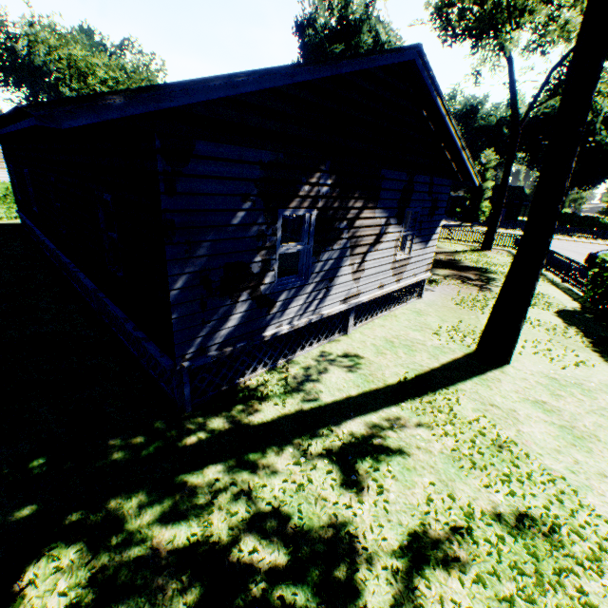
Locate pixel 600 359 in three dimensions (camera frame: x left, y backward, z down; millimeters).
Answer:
(-8560, -8766, 1602)

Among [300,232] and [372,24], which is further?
[372,24]

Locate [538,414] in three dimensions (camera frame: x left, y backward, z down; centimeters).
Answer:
(-486, -631, 230)

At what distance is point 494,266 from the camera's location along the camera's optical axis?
18.7m

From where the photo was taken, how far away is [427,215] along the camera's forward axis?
1017cm

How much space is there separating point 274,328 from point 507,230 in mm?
42889

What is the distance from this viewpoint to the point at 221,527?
382 cm

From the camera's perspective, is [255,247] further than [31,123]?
Yes

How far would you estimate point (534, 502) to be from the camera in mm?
4484

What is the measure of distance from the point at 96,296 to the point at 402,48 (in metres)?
9.21

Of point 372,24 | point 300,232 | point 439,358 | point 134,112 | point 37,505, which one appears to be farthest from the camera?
point 372,24

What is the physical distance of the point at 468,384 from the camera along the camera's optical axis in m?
7.11

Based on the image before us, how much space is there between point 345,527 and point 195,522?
1915 mm

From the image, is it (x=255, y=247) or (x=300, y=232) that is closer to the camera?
(x=255, y=247)

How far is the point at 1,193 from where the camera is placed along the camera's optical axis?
1889cm

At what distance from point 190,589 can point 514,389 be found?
23.9 ft

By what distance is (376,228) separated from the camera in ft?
26.8

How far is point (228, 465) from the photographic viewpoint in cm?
464

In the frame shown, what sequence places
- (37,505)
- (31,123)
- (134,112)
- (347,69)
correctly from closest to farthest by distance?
(31,123) < (134,112) < (37,505) < (347,69)

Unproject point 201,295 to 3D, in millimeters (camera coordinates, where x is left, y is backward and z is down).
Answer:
(1676, -4988, -133)

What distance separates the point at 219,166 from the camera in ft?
14.8

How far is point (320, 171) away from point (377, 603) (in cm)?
646

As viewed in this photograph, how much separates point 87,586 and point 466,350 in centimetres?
895
